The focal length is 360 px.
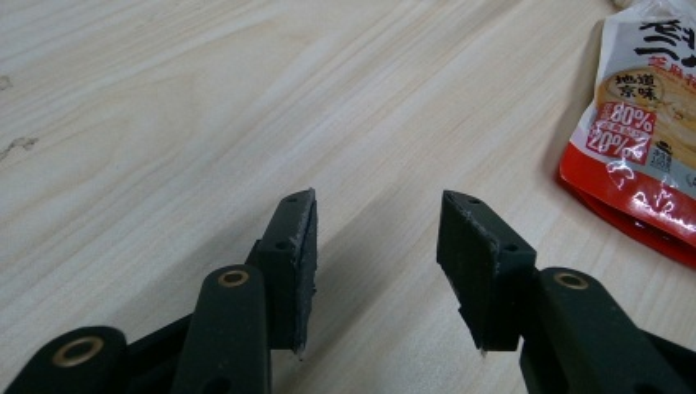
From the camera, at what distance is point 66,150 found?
0.12 m

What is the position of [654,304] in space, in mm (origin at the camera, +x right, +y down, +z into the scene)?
(127, 45, 147)

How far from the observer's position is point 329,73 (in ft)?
0.52

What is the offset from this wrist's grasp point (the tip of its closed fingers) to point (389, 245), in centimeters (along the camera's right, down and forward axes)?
(0.6, 1.1, 2.1)

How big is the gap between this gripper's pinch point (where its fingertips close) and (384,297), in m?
0.03

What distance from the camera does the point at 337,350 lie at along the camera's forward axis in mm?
119

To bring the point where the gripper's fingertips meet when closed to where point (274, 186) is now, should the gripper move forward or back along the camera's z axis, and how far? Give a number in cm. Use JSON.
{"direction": "forward", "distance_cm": 2.1}

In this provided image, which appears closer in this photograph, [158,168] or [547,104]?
[158,168]

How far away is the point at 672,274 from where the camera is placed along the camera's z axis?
15.4 cm

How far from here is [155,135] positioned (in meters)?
0.13

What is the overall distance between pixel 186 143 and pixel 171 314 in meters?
0.06

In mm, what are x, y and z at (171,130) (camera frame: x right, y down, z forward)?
(-67, -25, 134)

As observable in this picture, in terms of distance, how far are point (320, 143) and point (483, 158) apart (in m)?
0.07

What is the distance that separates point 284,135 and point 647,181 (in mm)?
152

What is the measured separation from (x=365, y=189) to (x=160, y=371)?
0.10 m

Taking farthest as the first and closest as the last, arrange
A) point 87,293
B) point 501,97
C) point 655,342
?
point 501,97
point 87,293
point 655,342

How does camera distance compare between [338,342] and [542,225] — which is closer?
[338,342]

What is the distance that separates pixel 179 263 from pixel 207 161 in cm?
3.8

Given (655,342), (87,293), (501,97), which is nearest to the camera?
(655,342)

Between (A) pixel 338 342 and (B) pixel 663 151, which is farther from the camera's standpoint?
(B) pixel 663 151

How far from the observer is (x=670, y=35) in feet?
0.61

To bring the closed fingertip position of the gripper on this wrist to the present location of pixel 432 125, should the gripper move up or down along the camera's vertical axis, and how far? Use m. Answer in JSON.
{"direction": "up", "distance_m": 0.039}

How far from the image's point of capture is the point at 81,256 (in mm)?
114

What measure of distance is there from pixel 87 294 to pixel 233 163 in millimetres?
63

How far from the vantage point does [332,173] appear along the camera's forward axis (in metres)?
0.14

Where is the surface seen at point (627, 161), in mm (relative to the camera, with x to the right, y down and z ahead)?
(120, -15, 152)

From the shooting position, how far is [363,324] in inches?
4.85
